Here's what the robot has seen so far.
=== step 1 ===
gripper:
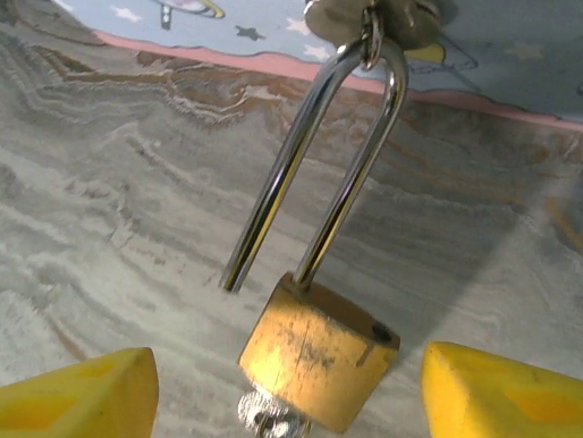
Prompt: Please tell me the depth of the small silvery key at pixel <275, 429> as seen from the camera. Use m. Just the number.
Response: 0.115

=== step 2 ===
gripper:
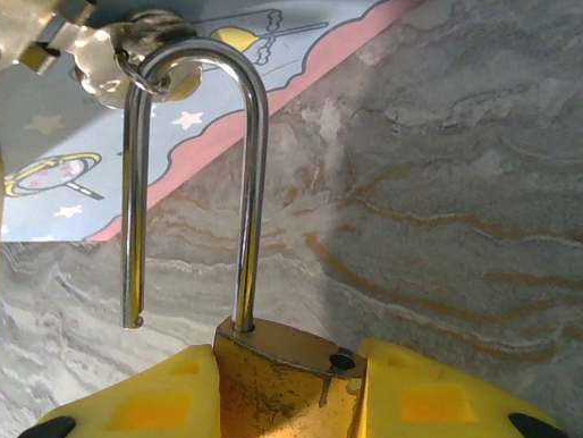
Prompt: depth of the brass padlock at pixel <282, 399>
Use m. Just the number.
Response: 0.079

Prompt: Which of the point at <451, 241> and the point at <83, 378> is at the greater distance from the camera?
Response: point at <83, 378>

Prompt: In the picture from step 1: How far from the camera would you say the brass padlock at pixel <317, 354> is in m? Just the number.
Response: 0.096

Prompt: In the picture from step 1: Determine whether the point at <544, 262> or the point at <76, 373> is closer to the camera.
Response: point at <76, 373>

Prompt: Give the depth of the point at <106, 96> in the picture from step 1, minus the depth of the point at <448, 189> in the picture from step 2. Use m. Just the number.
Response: 0.038

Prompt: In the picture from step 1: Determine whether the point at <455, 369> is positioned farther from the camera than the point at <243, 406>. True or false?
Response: false

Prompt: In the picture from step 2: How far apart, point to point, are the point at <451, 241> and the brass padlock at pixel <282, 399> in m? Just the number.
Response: 0.043

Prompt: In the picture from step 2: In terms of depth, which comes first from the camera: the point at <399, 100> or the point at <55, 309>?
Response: point at <399, 100>

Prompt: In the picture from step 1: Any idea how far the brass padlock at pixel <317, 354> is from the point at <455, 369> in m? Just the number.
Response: 0.029

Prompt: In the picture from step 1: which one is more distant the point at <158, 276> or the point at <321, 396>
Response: point at <158, 276>

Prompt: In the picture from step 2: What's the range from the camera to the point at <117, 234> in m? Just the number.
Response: 0.145

